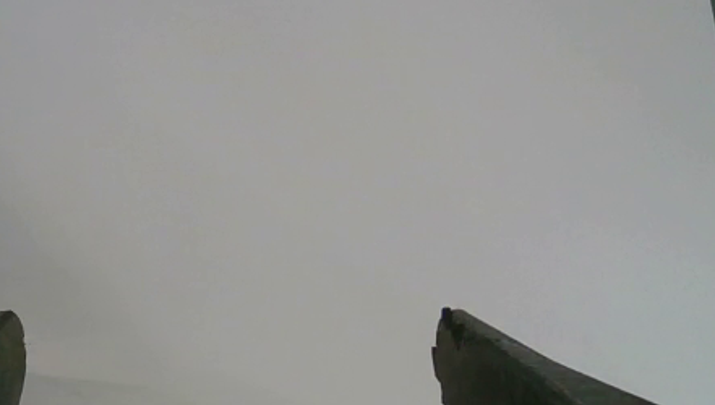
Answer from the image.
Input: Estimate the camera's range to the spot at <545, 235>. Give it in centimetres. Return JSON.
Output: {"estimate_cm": 62.5}
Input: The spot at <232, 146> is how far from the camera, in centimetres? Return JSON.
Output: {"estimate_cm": 49.7}
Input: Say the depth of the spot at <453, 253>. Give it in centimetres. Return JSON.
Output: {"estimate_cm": 59.9}
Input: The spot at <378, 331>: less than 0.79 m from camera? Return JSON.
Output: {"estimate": true}
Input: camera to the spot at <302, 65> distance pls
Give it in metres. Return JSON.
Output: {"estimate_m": 0.494}
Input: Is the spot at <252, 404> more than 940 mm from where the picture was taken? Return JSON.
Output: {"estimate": false}
